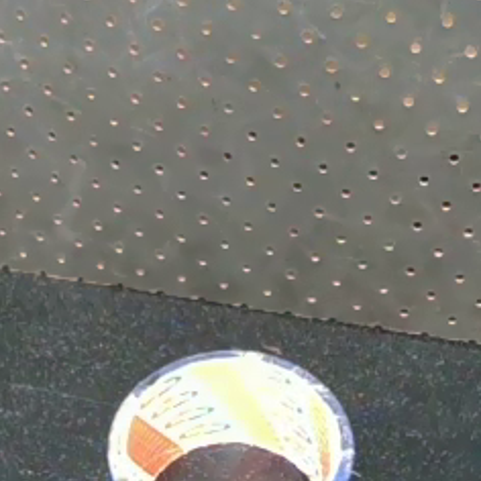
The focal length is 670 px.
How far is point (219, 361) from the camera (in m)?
0.282
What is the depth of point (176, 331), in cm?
37.3
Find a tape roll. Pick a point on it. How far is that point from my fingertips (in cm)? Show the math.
Where the fingertips would meet: pixel (275, 444), depth ≈ 9.9 cm
Tape roll: pixel (229, 398), depth ≈ 28.9 cm
Forward = object depth − fingertip depth = 28.9 − 9.9 = 19.0 cm
Right of the fingertips ≈ -1.9 cm
Down from the fingertips ≈ 3.9 cm
Distance = √(forward² + right² + down²) = √(19.0² + (-1.9)² + 3.9²) = 19.5 cm
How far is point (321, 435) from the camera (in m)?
0.264
